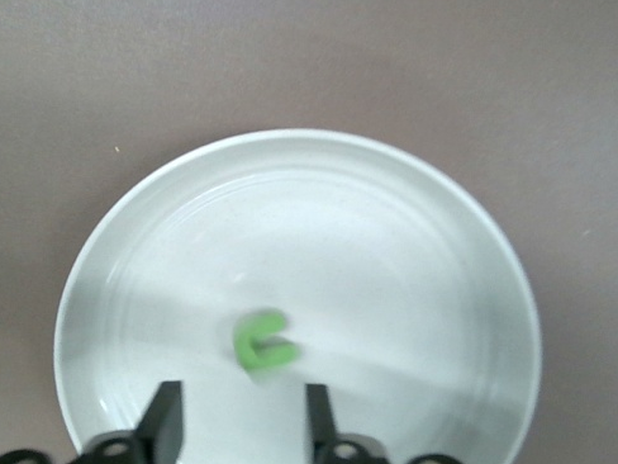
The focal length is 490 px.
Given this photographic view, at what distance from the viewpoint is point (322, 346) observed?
21.9 cm

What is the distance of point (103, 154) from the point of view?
206 mm

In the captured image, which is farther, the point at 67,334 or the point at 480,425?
the point at 480,425

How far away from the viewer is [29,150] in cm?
20.5

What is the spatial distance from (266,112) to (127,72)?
0.061m

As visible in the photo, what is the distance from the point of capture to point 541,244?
0.220 m

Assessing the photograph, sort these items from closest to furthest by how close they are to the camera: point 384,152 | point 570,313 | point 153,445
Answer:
point 153,445
point 384,152
point 570,313

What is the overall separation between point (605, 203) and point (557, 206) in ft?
0.067

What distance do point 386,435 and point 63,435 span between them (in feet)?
0.509

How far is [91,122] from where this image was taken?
0.203m

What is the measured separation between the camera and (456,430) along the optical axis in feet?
0.725

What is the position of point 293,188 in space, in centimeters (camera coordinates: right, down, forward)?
(-0.7, -1.8, 20.1)

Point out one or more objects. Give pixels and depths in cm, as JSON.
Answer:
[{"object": "beige plate", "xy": [426, 259], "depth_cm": 21.1}]

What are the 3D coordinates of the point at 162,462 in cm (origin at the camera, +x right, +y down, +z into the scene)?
(-4.1, 6.4, 13.3)

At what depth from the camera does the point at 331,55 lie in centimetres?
20.2

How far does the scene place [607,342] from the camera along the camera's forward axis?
229mm

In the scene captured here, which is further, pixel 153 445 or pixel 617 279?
pixel 617 279

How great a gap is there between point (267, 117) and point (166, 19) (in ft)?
0.188
